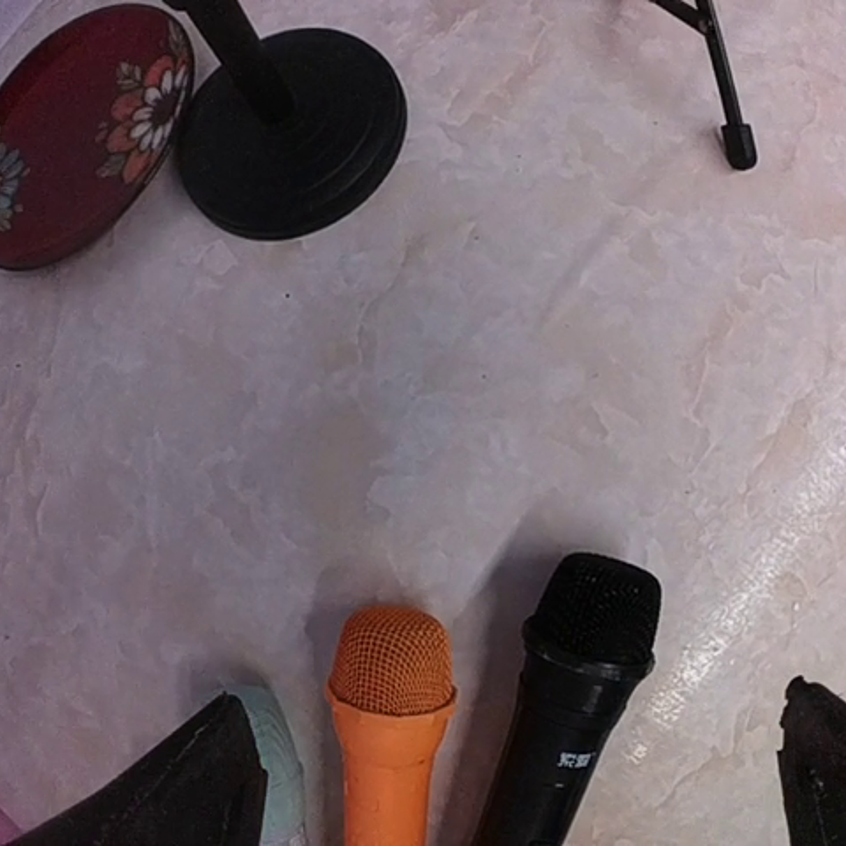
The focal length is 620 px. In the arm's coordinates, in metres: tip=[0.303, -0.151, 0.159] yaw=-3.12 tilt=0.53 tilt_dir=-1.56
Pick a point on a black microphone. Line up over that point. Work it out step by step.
Black microphone: pixel (589, 633)
Where the gripper would land: (516, 579)
Offset right in the picture ≈ 0.024 m
Offset up in the picture ≈ -0.012 m
Picture right, in the arm's axes = (cos(yaw), sin(yaw)) = (cos(-3.12), sin(-3.12)) = (-1.000, -0.022)
Picture up, in the arm's axes = (-sin(yaw), cos(yaw)) = (0.022, -1.000)
Move = offset right * picture right + offset up * picture up = 0.024 * (-1.000, -0.022) + (-0.012) * (0.022, -1.000) = (-0.024, 0.011) m
Goal = tip + move = (0.303, -0.151) + (-0.024, 0.011) = (0.279, -0.140) m
Distance to move = sqrt((-0.024)^2 + 0.011^2) = 0.026 m
Lined up already (within 0.02 m)? 0.026 >= 0.02, so no
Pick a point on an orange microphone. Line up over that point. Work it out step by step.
Orange microphone: pixel (390, 691)
Where the gripper would land: (516, 579)
Offset right in the picture ≈ -0.045 m
Offset up in the picture ≈ -0.032 m
Picture right, in the arm's axes = (cos(yaw), sin(yaw)) = (cos(-3.12), sin(-3.12)) = (-1.000, -0.022)
Picture up, in the arm's axes = (-sin(yaw), cos(yaw)) = (0.022, -1.000)
Move = offset right * picture right + offset up * picture up = -0.045 * (-1.000, -0.022) + (-0.032) * (0.022, -1.000) = (0.044, 0.033) m
Goal = tip + move = (0.303, -0.151) + (0.044, 0.033) = (0.347, -0.118) m
Distance to move = sqrt(0.044^2 + 0.033^2) = 0.055 m
Lined up already (within 0.02 m)? 0.055 >= 0.02, so no
